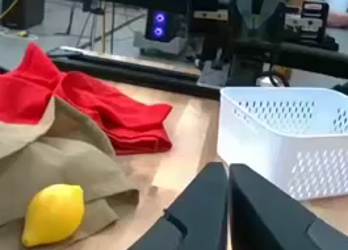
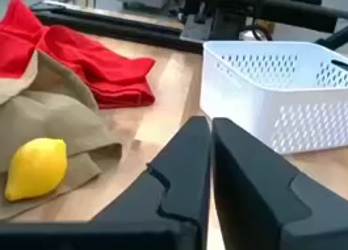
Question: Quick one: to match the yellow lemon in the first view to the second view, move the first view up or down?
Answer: up

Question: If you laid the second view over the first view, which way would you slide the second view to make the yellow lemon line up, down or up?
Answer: down

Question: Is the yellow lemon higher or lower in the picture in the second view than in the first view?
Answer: higher

